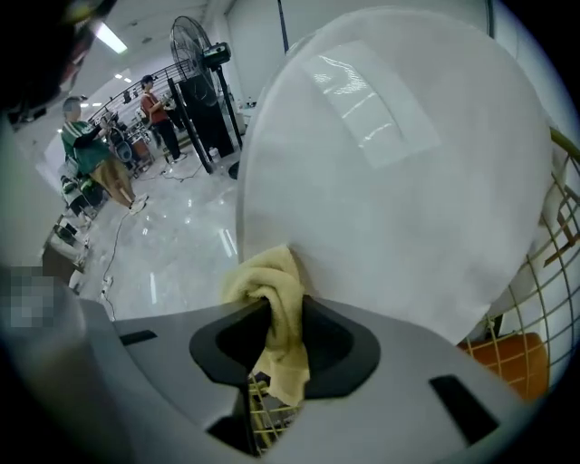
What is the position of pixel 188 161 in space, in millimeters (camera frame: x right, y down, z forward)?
(-1647, -1125, 1786)

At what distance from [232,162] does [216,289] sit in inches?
55.37

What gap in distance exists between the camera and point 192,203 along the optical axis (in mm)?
1106

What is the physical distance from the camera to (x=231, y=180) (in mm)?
1224

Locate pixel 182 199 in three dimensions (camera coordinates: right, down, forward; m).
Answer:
(-1.084, -0.316, 1.166)

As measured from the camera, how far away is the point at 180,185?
4.428 ft

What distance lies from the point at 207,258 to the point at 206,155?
140.4 cm

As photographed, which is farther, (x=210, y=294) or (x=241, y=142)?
(x=241, y=142)

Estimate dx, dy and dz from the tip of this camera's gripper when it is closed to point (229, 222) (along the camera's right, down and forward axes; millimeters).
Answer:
(-416, -113, 816)

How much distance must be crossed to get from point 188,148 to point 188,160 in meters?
1.028

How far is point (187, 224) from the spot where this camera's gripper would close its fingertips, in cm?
119.1

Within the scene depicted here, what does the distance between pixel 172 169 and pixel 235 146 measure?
1140mm

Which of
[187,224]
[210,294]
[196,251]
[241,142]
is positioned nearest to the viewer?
[210,294]

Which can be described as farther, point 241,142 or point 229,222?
point 241,142

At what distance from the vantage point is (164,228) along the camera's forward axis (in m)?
0.961

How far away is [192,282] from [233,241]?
1.165 feet

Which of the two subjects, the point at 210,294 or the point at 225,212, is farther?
the point at 225,212

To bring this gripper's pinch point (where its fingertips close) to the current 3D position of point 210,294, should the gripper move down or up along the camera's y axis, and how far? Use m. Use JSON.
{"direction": "down", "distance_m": 0.292}

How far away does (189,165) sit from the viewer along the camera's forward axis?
5.475ft

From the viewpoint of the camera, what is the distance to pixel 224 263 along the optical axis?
0.751 meters

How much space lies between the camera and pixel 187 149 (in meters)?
2.286

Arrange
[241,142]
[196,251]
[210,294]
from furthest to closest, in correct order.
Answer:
[241,142], [196,251], [210,294]

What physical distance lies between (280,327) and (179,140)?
4476 millimetres

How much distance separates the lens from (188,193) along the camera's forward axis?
1.215 meters

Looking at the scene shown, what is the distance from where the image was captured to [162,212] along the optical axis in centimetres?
110.0

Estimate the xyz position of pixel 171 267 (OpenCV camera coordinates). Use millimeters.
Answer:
(-801, 251, 746)
